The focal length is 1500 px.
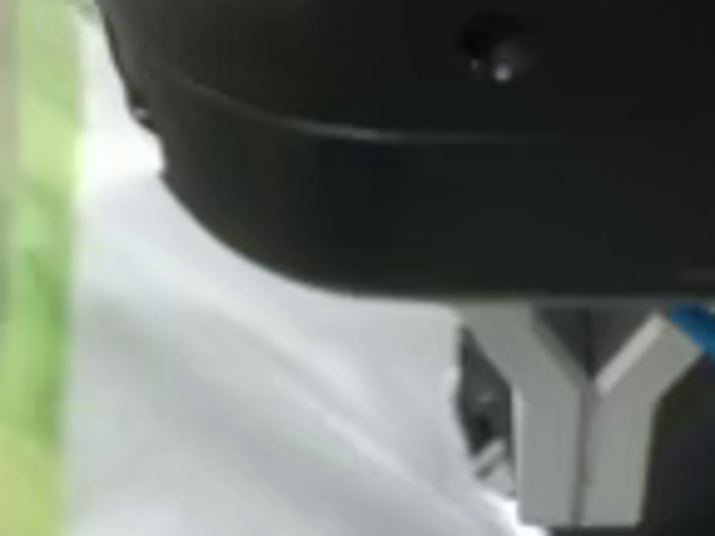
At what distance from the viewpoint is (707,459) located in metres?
0.723

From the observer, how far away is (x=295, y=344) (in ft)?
2.167

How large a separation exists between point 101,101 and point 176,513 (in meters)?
0.250

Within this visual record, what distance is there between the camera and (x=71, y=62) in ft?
2.249

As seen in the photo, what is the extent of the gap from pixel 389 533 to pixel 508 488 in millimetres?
174

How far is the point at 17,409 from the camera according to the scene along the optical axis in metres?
0.458

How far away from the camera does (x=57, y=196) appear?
1.899 ft

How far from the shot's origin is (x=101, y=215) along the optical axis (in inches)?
23.44

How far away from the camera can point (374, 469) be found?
63.8 centimetres

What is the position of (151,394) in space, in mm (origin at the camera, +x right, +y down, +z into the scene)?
(-71, 44, 527)

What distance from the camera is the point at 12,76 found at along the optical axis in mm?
629

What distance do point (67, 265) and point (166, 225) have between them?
0.320ft

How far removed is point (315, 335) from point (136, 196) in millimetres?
105

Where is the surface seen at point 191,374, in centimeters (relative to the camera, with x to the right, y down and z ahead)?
(-6.1, 4.0, 56.2)

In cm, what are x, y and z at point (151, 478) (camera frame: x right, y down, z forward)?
(-6.6, 6.8, 48.7)

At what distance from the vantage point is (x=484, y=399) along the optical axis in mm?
820
